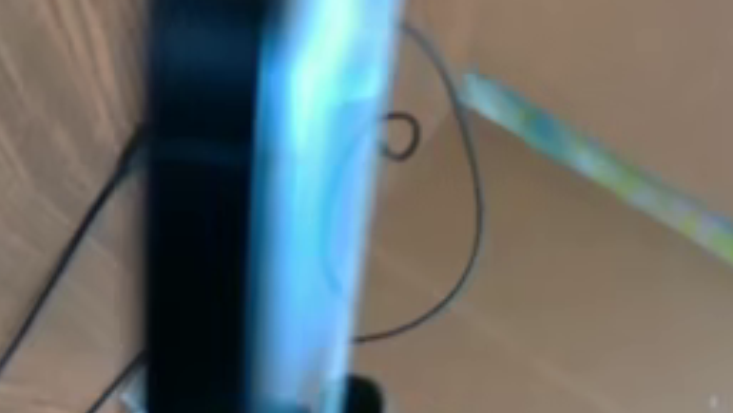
Operator: What distance is the spot at pixel x=78, y=223 from the camera at?
Robot: Depth: 42.8 cm.
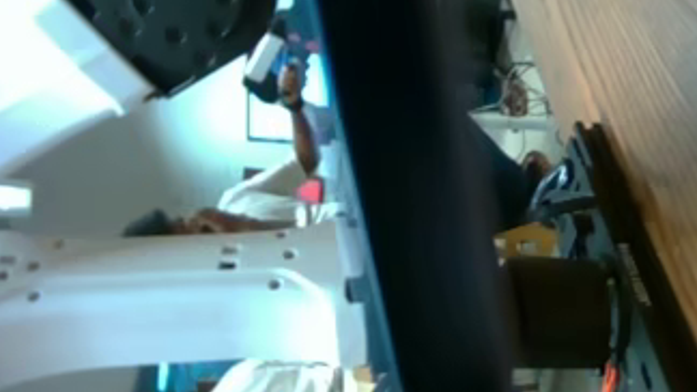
Operator: What distance is the spot at pixel x=226, y=136 from the camera at?
Robot: Depth: 383.4 cm.
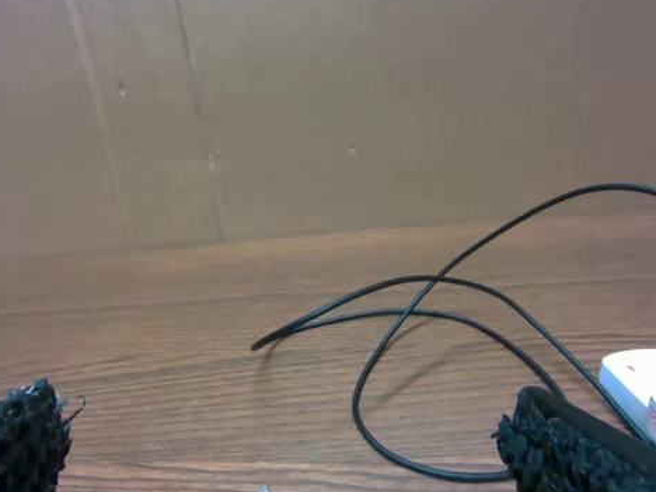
Operator: What distance is the spot at pixel x=440, y=307 from the camera at?
Robot: Depth: 45.3 cm.
